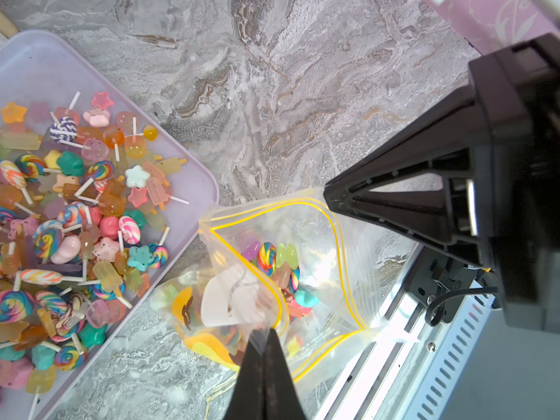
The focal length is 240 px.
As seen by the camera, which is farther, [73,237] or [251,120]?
[251,120]

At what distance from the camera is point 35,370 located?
0.20 m

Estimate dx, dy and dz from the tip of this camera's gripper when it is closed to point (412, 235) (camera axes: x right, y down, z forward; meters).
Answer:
(0.076, -0.037, 0.033)

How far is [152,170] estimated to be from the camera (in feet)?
0.79

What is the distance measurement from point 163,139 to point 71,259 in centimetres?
13.9

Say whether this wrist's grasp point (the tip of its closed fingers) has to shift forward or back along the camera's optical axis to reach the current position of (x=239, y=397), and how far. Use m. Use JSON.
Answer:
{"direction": "back", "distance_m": 0.033}

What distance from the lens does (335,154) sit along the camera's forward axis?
30.5 cm

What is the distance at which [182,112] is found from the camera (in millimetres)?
267

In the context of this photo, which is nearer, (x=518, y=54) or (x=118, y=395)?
(x=518, y=54)

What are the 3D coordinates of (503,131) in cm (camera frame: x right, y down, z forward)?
(6.9, -2.3, 7.8)

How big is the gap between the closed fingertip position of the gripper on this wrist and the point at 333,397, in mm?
242

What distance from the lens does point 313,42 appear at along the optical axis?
0.31 metres

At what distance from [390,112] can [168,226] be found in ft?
1.03

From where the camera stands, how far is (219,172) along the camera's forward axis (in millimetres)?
269

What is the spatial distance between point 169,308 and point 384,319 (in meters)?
0.25

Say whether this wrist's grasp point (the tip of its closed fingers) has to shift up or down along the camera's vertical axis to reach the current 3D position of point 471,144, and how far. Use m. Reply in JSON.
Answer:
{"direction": "up", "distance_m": 0.070}

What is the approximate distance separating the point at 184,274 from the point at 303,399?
18.3cm

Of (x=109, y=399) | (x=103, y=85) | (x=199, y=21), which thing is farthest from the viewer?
(x=199, y=21)

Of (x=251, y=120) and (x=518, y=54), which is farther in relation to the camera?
(x=251, y=120)

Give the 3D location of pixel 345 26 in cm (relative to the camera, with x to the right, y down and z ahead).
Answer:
(8.9, -23.7, 32.8)

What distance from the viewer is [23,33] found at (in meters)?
0.22

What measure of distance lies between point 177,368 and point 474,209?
0.912 ft

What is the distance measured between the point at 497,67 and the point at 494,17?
44.2 centimetres

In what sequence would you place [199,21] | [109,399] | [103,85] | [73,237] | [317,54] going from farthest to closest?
[317,54]
[199,21]
[103,85]
[109,399]
[73,237]

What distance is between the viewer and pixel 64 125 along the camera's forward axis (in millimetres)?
222

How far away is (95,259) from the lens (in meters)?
0.21

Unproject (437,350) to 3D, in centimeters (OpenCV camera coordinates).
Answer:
(19.1, 16.1, 30.5)
